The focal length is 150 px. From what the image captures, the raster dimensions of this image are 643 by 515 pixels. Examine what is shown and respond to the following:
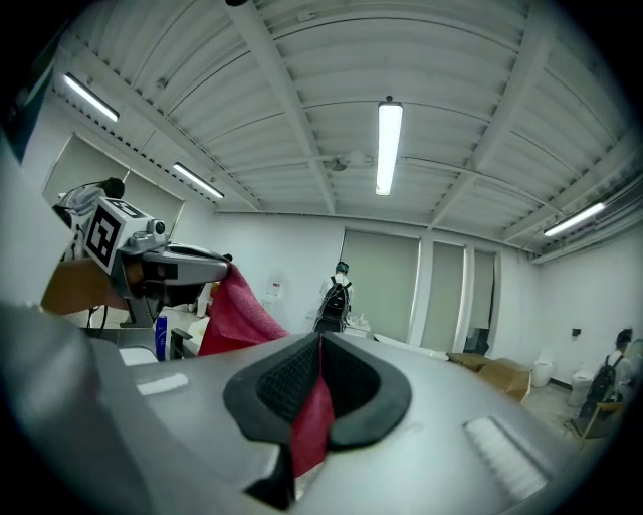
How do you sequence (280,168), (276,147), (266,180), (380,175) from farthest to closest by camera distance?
(266,180), (280,168), (276,147), (380,175)

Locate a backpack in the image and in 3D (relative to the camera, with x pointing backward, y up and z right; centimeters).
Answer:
[333,301], at (-174.1, -51.9, 10.7)

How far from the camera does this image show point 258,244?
3261 mm

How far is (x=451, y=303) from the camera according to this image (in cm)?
218.5

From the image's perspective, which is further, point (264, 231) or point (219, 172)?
point (264, 231)

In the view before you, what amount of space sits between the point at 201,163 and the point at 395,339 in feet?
14.275

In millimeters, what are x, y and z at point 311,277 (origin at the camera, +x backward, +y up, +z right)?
(-2807, -372, -226)

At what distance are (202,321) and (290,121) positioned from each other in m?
2.792

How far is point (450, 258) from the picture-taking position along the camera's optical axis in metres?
2.360

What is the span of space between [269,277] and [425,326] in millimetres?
3004

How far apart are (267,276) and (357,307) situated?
1887 mm

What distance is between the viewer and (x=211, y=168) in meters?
1.934

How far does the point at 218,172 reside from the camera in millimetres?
2072

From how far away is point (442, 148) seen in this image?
1.105m

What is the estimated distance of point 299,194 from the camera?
270.2 centimetres

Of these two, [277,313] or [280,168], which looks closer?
[280,168]

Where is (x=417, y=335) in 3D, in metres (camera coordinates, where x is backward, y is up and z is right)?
(-2.140, -1.316, 1.574)

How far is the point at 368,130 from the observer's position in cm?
120.4
